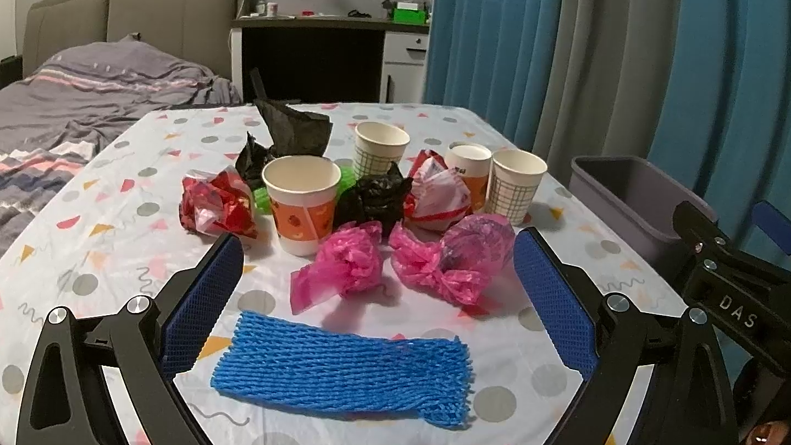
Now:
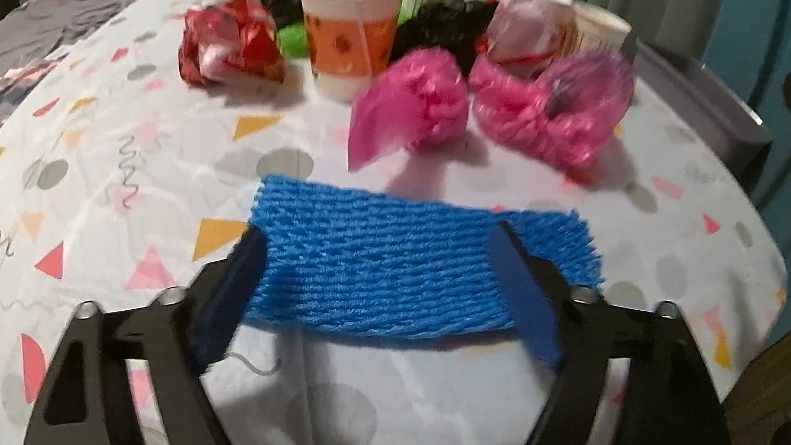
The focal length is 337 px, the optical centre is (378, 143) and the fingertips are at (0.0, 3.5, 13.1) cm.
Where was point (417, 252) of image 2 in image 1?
[332, 364]
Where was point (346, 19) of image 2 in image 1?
[296, 206]
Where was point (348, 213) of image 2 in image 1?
[293, 338]
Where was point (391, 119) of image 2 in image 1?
[321, 282]
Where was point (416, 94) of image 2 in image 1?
[342, 261]
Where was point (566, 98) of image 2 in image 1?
[452, 259]
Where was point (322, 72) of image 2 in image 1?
[283, 235]
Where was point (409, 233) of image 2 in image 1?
[329, 352]
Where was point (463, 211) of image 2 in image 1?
[365, 340]
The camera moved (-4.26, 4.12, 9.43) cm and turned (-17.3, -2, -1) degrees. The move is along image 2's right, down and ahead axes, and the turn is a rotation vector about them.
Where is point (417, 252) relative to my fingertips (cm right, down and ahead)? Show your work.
Match in image 1: (332, 364)
Lens distortion: too large to triangulate
Estimated depth ≈ 13.5 cm
Right of the camera ≈ 1.6 cm
Down from the camera ≈ 4.6 cm
From the fingertips = (right, down, depth) − fingertips = (1.6, 4.6, 13.5) − (0.0, 3.5, 13.1) = (1.6, 1.1, 0.4) cm
Is that point where the fingertips would close? maybe
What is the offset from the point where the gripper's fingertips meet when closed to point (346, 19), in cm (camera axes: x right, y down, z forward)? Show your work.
Match in image 1: (296, 206)
Lens distortion: too large to triangulate
Estimated depth ≈ 19.5 cm
Right of the camera ≈ -1.9 cm
Down from the camera ≈ -7.5 cm
From the fingertips = (right, down, depth) − fingertips = (-1.9, -7.5, 19.5) − (0.0, 3.5, 13.1) = (-1.9, -11.0, 6.4) cm
Is that point where the fingertips would close? no
